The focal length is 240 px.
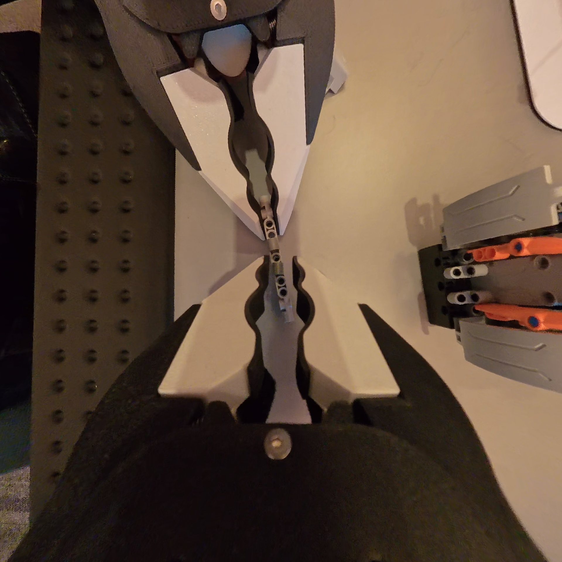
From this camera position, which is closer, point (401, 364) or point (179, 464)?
point (179, 464)

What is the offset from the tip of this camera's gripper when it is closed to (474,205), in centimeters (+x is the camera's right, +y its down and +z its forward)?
(9.6, -2.3, -3.4)

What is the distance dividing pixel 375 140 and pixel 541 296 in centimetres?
14.6

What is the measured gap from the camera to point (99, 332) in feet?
0.555

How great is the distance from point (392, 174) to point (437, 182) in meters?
0.034

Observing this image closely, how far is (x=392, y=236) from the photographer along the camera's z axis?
0.181 m

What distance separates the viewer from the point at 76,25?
0.175 m

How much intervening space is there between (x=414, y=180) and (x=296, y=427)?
0.196 m

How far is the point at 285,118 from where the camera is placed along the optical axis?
0.119 meters

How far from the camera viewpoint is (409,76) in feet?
0.602

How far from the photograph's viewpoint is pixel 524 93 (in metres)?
0.179

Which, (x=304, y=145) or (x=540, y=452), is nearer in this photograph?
(x=304, y=145)

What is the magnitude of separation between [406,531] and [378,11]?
299 mm

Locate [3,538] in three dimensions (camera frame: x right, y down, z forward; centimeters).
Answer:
(-105.2, 97.8, 89.6)

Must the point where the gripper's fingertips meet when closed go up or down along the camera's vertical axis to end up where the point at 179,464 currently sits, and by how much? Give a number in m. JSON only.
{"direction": "down", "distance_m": 0.051}

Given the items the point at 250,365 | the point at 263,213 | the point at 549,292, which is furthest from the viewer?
the point at 263,213

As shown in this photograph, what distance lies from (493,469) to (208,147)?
0.286 metres

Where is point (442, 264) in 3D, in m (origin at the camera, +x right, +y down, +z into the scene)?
(0.106, -0.011, 0.155)

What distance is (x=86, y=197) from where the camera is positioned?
0.565 ft

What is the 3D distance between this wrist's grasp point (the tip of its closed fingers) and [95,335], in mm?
145

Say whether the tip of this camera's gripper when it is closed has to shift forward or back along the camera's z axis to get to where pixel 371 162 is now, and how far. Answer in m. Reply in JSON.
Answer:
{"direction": "forward", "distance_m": 0.031}

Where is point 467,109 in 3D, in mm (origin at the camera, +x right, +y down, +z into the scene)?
(143, -132, 181)

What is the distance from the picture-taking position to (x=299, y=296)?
10.7cm

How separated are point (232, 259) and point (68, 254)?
11.7 centimetres

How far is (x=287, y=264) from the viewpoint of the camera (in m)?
0.184

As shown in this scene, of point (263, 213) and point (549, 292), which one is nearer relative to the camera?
point (549, 292)

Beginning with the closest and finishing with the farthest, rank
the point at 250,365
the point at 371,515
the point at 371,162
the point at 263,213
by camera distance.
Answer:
the point at 371,515, the point at 250,365, the point at 263,213, the point at 371,162
